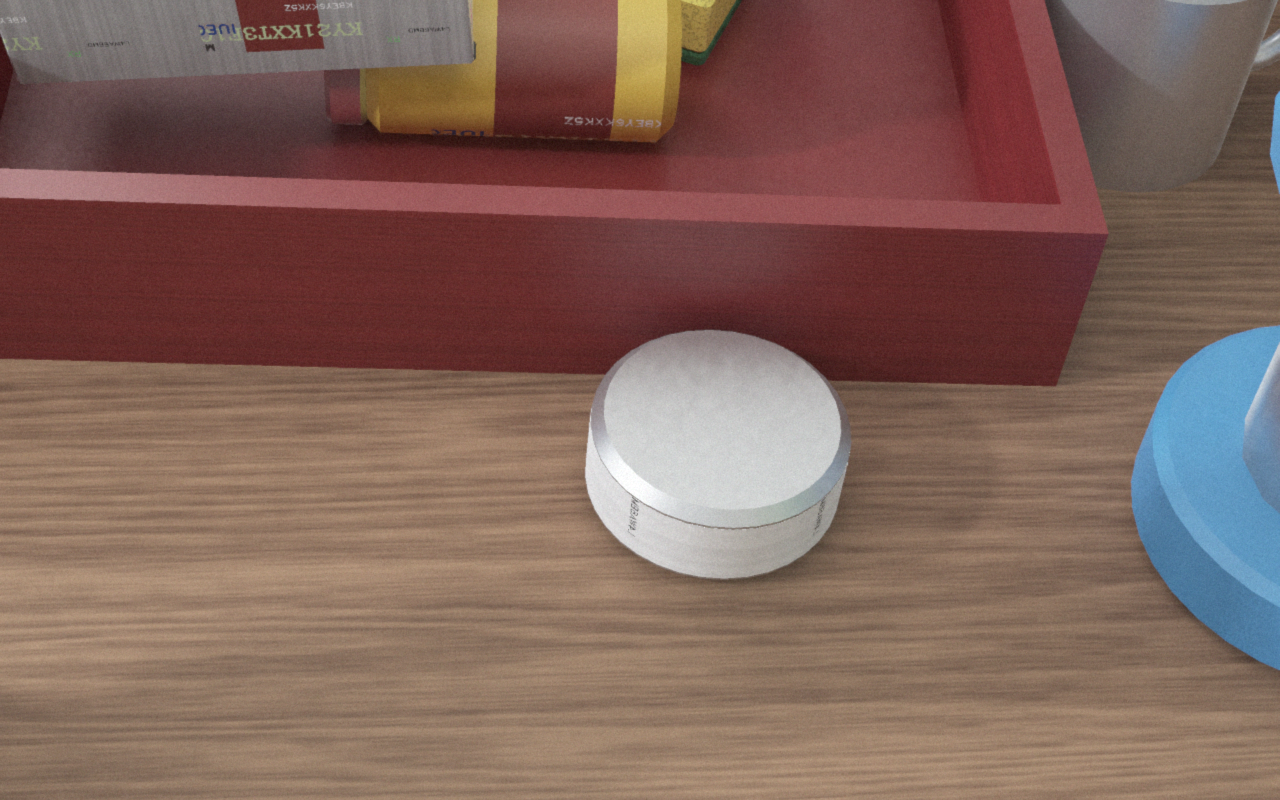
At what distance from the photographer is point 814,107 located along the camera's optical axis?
2.714 ft

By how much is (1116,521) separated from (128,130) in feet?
1.284

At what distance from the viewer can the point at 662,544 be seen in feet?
2.156

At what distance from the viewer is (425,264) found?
682mm

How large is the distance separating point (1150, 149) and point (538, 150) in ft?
0.772

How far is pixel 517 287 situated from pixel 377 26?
0.348 ft

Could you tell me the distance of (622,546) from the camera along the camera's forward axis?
67.5cm

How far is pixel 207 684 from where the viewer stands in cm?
62.7

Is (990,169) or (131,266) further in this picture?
(990,169)

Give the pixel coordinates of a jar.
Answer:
[533,76]

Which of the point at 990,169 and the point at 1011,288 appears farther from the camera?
the point at 990,169

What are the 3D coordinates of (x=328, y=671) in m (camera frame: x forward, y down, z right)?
(0.634, 0.083, -0.095)

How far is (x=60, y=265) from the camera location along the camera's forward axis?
67.5 cm

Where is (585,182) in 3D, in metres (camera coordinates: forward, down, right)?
(0.787, -0.082, -0.021)

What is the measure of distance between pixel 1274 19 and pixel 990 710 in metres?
0.400

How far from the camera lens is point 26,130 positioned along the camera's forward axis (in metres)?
0.780

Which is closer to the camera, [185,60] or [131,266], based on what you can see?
[131,266]

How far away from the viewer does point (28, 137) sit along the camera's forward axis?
30.61 inches
